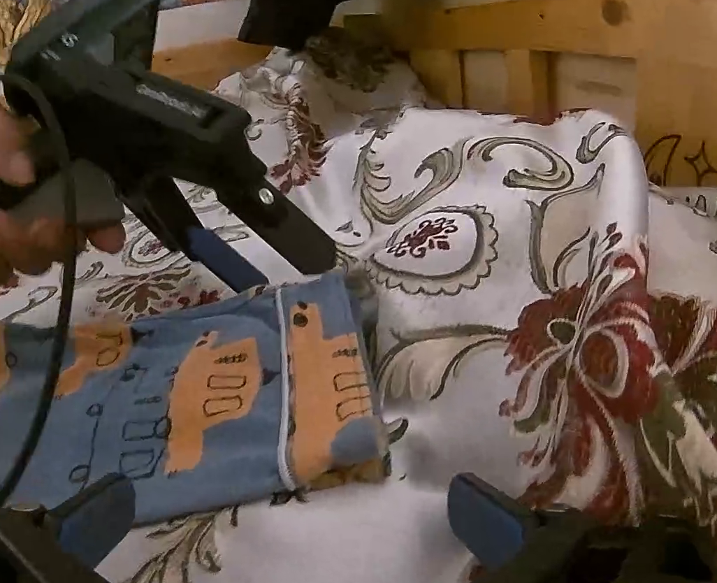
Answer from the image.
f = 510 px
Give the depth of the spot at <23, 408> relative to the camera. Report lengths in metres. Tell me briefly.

0.231 metres or so.

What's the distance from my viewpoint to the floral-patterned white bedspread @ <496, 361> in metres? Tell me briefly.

Its depth is about 0.189 metres.

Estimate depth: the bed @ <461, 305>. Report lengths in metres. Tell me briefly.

Approximately 0.221 metres.

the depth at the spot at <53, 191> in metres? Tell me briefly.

Roughly 0.208 metres from the viewpoint.

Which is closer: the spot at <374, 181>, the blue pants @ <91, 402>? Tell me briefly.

The blue pants @ <91, 402> is closest.

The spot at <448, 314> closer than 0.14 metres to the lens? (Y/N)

N

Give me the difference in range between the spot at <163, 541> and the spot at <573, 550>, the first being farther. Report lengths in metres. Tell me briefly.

0.082 metres, approximately.

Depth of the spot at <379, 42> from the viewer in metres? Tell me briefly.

The camera is 0.793 metres from the spot at <379, 42>.

